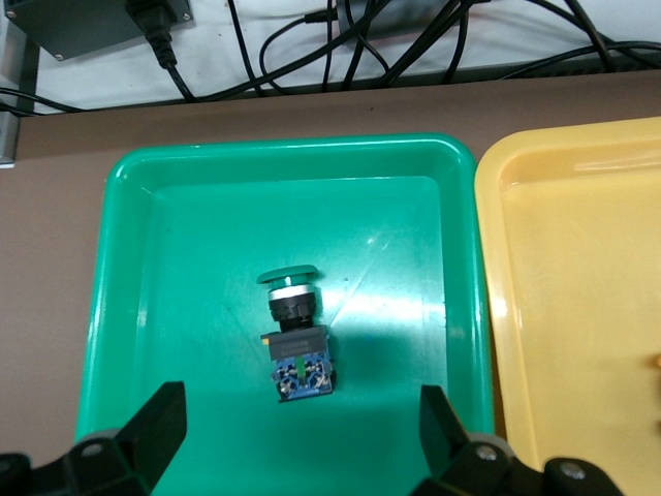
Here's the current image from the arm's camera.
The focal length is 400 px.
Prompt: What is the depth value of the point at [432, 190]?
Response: About 27.8 cm.

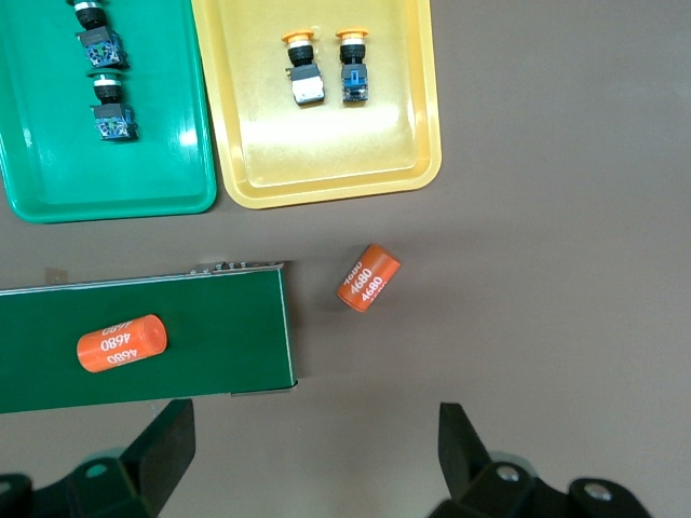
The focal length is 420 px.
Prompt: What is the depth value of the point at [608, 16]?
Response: About 50.3 cm.

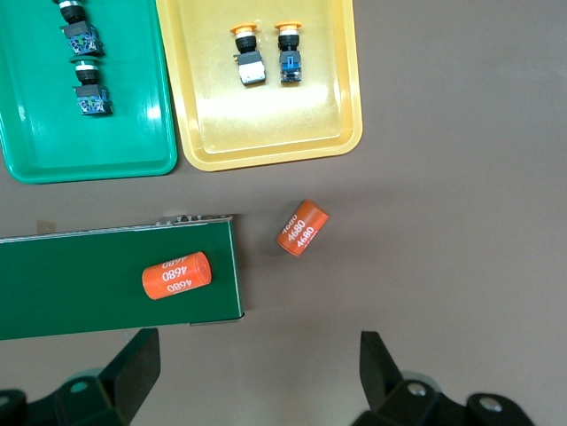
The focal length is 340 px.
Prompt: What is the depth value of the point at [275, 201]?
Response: About 54.9 cm.

